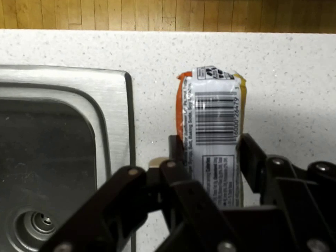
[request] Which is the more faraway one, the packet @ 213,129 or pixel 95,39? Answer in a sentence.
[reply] In this photo, of the packet @ 213,129 and pixel 95,39, the more distant one is pixel 95,39.
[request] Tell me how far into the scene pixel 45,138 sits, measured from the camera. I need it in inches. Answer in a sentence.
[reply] Pixel 45,138 appears at a camera distance of 12.3 in.
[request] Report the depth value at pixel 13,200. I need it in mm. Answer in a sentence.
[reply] The camera is separated from pixel 13,200 by 336 mm.
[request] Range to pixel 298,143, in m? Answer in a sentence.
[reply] Looking through the camera, pixel 298,143 is about 0.292 m away.
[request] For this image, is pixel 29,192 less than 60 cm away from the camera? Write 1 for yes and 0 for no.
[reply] 1
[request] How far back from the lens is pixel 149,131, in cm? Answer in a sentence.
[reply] Pixel 149,131 lies at roughly 30.0 cm from the camera.
